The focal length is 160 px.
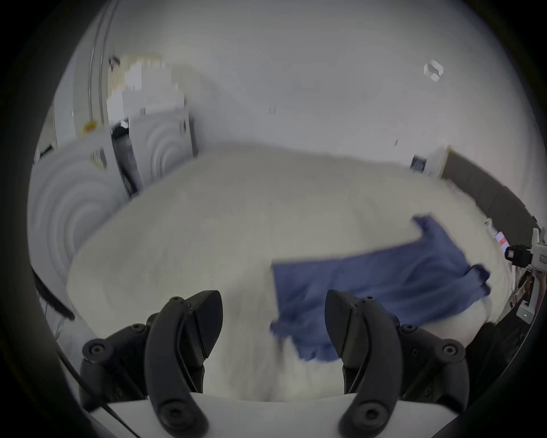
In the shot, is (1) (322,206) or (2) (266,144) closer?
(1) (322,206)

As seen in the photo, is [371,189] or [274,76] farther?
[274,76]

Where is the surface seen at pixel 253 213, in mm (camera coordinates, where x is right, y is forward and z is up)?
(-54, 434, 16)

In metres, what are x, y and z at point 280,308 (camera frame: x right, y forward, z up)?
(0.011, 0.242, -0.148)

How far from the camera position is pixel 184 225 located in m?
0.393

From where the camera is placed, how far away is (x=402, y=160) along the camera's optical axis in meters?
1.015

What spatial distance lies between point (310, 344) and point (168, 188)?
26.82 inches

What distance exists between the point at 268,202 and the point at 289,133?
817mm

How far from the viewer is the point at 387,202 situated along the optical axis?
0.503 metres

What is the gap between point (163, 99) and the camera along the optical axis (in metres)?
0.665

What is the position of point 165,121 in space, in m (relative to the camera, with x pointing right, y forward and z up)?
(-0.631, 0.695, 0.573)

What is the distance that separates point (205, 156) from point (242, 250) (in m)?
0.813

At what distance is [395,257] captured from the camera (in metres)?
0.302

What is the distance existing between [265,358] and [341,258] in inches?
9.46

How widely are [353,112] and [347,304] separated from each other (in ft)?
4.115

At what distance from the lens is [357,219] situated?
0.422 metres

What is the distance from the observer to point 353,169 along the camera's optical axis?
77.2 cm

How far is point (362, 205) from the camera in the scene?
1.572 ft

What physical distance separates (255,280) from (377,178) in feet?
2.501

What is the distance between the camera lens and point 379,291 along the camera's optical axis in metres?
0.244

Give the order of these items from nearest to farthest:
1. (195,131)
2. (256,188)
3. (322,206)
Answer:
(322,206) < (256,188) < (195,131)

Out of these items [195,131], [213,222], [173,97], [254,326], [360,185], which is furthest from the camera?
[195,131]

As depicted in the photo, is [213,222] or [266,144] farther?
[266,144]
